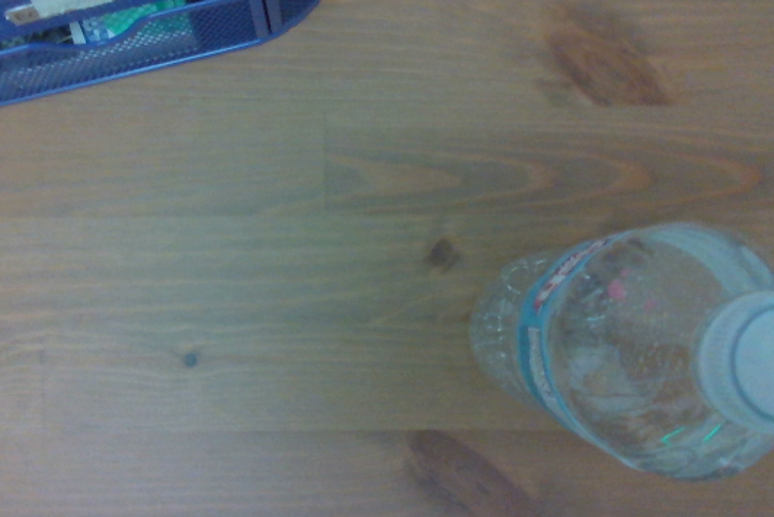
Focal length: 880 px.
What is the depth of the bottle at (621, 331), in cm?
21.7
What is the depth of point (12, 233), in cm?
36.6
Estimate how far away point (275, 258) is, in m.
0.365
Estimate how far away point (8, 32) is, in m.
0.293
